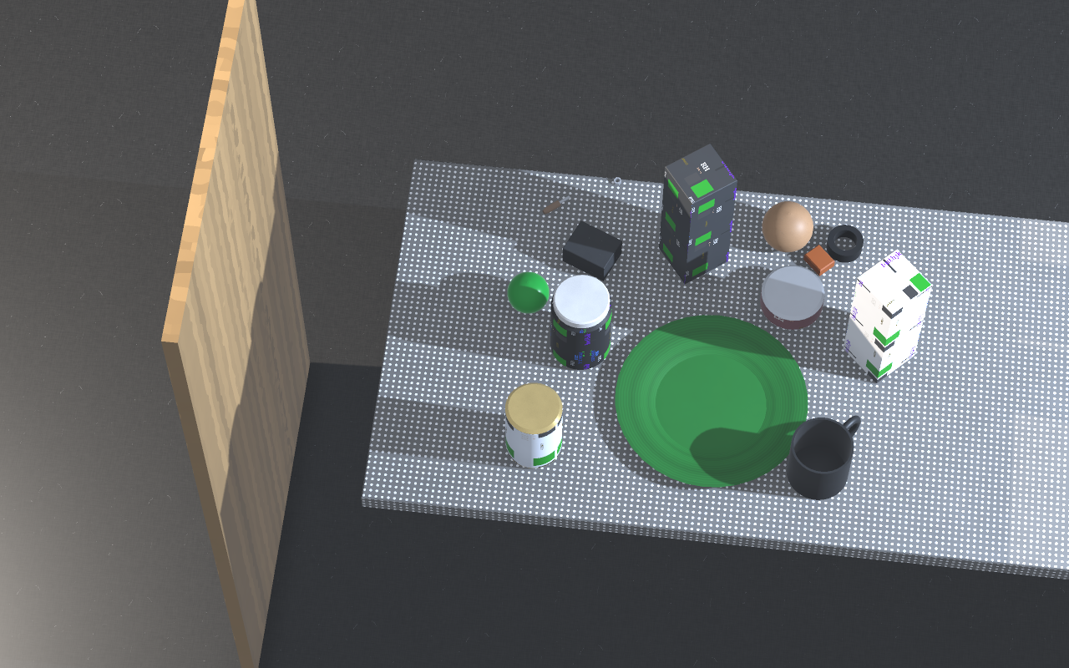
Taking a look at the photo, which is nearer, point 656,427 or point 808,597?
point 656,427

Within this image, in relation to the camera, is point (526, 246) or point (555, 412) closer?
point (555, 412)

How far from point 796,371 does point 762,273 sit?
6.43 inches

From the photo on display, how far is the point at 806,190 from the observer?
187.00 inches

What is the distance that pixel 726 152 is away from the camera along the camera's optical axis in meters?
4.785

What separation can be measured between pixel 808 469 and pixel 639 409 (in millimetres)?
254

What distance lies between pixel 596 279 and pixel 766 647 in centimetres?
87.2

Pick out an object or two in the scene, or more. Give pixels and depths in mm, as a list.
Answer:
- block [818,260]: 3892 mm

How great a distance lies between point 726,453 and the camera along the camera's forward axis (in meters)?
3.767

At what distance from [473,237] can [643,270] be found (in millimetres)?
238

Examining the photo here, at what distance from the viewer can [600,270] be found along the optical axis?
387.4cm

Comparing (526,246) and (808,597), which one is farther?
(808,597)

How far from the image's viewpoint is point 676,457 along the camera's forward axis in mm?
3757

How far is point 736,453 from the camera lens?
12.353 feet

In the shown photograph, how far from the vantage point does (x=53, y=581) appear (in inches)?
173.99

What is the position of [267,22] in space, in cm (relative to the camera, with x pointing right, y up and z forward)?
(-45.7, 53.4, 490.9)

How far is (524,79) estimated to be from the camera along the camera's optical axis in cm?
485.3

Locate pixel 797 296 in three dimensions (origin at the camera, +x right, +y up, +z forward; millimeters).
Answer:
(352, 51, 3844)
